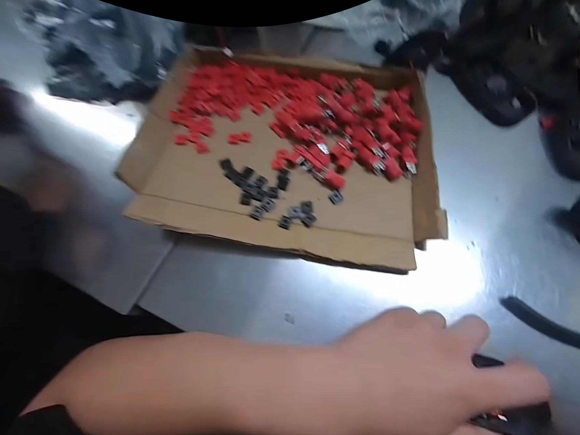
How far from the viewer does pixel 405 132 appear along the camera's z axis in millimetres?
313

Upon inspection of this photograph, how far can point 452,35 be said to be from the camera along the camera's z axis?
362mm

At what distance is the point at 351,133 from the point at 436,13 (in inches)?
9.45

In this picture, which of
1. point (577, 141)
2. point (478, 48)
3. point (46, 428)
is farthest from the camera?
point (478, 48)

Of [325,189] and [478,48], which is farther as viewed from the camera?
[478,48]

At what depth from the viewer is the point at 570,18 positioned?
338 millimetres

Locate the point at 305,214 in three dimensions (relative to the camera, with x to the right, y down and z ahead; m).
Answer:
(0.018, -0.003, 0.288)

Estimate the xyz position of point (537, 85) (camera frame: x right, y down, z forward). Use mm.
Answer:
(325, -173, 340)

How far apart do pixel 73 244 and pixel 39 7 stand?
0.377 metres

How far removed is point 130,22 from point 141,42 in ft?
0.104

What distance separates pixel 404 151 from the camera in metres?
0.309

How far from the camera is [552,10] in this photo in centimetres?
34.0

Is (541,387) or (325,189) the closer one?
(541,387)

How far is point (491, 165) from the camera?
374 mm

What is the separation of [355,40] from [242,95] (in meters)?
0.203

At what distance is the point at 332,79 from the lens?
34.1 centimetres

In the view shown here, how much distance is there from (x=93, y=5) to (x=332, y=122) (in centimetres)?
40.8

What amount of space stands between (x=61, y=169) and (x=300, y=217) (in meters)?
0.398

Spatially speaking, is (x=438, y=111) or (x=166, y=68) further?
(x=438, y=111)

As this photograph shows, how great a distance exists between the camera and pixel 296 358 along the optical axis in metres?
0.196

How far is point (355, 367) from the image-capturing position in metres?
0.182

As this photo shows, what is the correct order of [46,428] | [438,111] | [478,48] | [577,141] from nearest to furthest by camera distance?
[46,428], [577,141], [478,48], [438,111]

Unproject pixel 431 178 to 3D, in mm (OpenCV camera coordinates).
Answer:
(153, -42, 281)
